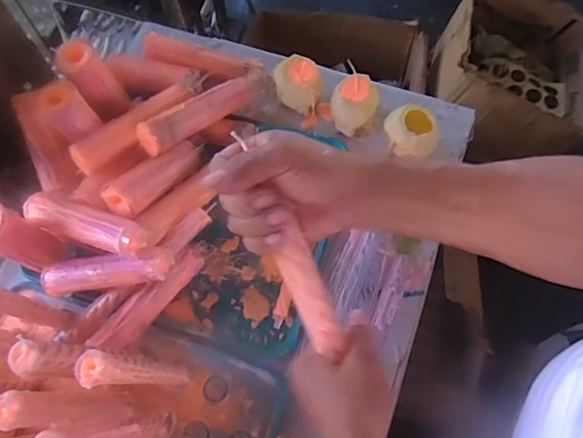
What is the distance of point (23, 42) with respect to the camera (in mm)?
668

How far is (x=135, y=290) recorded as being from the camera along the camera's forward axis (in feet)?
2.202

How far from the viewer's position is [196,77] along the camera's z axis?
0.797 metres

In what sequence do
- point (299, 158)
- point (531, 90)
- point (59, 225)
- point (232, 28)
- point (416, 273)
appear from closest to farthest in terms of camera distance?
point (299, 158) → point (59, 225) → point (416, 273) → point (531, 90) → point (232, 28)

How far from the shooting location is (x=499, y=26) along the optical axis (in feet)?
3.872

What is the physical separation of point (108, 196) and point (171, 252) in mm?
129

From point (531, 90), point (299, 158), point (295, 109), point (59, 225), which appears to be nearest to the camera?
point (299, 158)

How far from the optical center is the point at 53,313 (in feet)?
2.121

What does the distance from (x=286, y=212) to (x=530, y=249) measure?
192 mm

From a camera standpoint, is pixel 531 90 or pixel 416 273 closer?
pixel 416 273

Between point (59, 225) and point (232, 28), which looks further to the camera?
point (232, 28)

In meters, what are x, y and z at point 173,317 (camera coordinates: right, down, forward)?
(-0.172, 0.144, 0.701)

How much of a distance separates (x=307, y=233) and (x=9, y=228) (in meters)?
0.421

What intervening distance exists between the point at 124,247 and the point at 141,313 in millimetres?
120

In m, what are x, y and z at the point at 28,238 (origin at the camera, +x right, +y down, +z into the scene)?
(-0.350, 0.026, 0.641)

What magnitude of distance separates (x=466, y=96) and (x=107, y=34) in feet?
4.224

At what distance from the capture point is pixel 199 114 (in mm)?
713

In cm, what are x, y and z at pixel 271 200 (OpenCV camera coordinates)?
(-1.5, -1.4, 36.0)

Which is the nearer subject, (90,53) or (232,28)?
(90,53)

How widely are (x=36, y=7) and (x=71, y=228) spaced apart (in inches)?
59.06

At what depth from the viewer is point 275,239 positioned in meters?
0.371

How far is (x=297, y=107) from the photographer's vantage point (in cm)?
78.3

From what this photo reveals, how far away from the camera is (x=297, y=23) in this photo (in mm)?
1190
